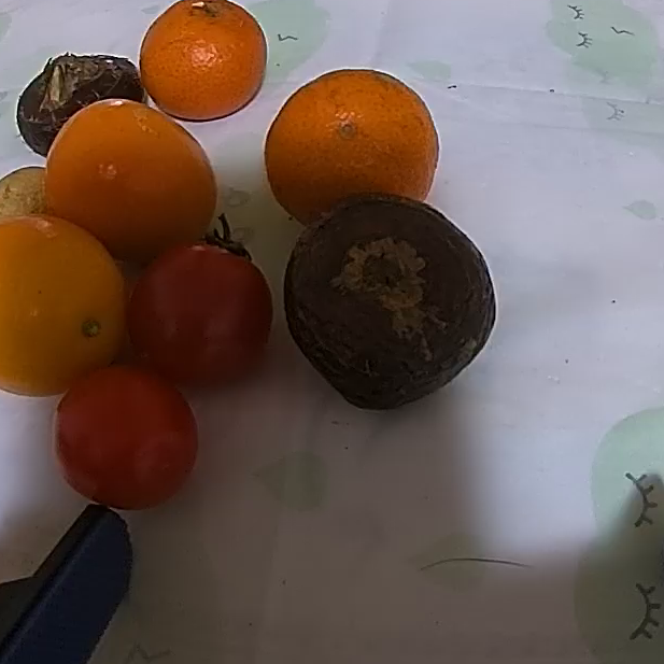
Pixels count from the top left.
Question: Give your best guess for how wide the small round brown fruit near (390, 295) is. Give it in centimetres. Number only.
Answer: 4.0

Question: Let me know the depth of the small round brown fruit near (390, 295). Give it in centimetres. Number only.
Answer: 11.9

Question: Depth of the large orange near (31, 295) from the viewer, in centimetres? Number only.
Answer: 10.9

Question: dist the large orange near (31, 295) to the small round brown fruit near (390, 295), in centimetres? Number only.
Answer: 6.7

